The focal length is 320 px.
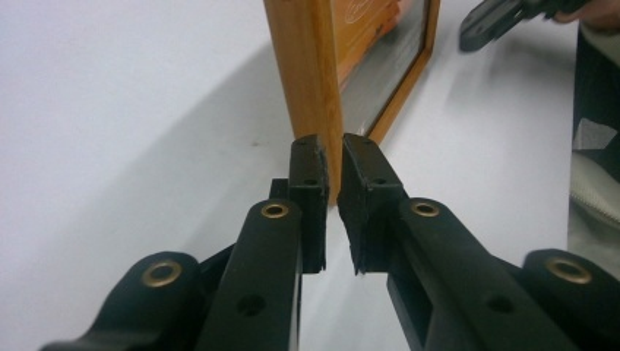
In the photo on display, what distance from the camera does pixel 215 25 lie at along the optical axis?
23.8 cm

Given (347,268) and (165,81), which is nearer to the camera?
(347,268)

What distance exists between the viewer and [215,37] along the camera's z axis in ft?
0.762

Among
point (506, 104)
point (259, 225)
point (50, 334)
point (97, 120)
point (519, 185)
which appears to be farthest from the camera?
point (506, 104)

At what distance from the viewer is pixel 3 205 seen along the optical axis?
5.67 inches

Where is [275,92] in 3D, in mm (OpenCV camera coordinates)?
(-24, -57, 218)

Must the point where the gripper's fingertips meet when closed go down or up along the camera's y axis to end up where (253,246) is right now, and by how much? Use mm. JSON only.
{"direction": "down", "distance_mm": 19}

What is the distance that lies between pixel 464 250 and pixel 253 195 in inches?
5.09

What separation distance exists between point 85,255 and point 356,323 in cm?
12.9

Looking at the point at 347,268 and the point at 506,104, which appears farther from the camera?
the point at 506,104

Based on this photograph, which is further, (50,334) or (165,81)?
(165,81)

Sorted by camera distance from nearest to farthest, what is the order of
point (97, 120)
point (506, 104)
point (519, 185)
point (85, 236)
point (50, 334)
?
point (50, 334)
point (85, 236)
point (97, 120)
point (519, 185)
point (506, 104)

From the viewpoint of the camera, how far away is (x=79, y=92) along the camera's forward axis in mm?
183

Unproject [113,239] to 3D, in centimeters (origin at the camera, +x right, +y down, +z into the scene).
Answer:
(-9.2, 3.0, 14.8)

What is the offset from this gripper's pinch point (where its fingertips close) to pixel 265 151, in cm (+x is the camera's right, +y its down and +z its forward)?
(-3.2, -1.0, 8.5)

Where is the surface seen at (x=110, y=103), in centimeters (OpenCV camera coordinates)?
(-11.7, -4.2, 18.4)

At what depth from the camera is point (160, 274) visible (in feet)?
0.195

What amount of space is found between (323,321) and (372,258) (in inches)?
3.23

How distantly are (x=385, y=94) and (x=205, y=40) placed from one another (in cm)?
13.4

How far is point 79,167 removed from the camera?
161 millimetres

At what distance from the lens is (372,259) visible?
8.6cm

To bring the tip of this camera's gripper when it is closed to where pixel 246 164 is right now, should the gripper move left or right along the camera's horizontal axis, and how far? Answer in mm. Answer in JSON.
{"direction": "left", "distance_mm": 42}

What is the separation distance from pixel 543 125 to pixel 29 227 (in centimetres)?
35.9

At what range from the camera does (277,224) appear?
0.235 ft

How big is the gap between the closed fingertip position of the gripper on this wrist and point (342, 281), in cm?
8.2

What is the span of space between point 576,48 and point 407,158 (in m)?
0.313

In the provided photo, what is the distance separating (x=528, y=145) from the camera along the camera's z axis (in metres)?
0.254
